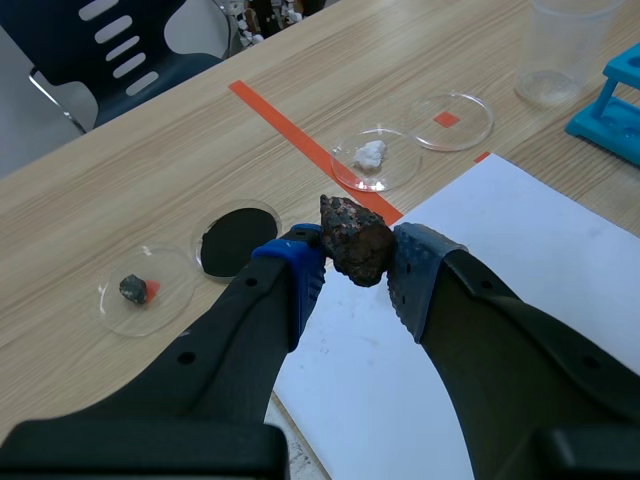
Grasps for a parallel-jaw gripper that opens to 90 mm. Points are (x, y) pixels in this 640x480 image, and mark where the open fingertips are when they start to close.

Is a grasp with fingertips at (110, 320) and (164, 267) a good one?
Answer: Yes

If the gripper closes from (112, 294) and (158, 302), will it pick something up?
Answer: Yes

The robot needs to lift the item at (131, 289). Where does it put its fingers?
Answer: [[120, 310], [156, 275]]

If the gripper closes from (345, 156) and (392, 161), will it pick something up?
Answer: Yes

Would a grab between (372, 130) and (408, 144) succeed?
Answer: No

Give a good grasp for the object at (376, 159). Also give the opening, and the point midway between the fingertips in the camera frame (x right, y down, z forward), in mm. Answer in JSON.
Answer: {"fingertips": [[342, 154], [396, 163]], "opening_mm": 57, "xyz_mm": [46, -89, 400]}

